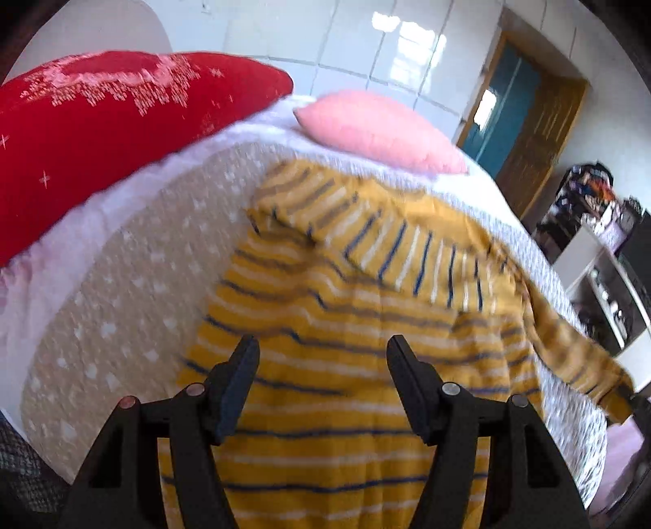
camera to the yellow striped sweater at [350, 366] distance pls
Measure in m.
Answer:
About 0.167 m from the camera.
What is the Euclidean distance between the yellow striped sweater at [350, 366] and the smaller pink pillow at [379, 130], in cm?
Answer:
I get 49.0 cm.
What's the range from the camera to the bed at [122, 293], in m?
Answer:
It's 0.171 m away.
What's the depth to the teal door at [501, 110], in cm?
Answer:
It's roughly 211.8 cm from the lens.
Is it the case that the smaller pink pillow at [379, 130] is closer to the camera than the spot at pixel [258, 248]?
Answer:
no
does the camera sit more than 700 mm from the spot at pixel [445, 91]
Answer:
yes
